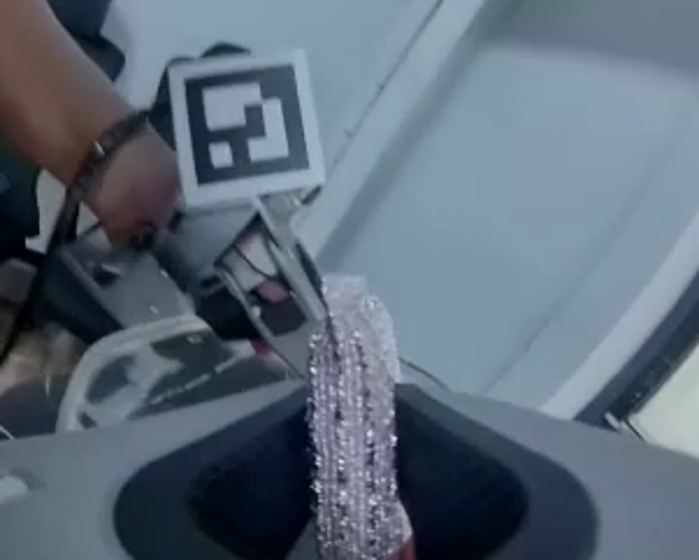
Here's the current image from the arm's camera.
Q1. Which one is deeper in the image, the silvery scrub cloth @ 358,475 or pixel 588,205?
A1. Looks like pixel 588,205.

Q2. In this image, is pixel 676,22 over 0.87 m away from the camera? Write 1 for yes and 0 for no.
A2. 0

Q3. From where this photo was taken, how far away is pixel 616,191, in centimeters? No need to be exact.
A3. Roughly 49 cm.

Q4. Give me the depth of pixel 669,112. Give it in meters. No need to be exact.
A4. Somewhere near 0.41 m.

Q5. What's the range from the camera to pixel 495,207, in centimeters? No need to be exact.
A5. Looks like 70 cm.

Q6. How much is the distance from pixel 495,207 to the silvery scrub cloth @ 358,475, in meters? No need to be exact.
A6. Straight line: 0.71 m.

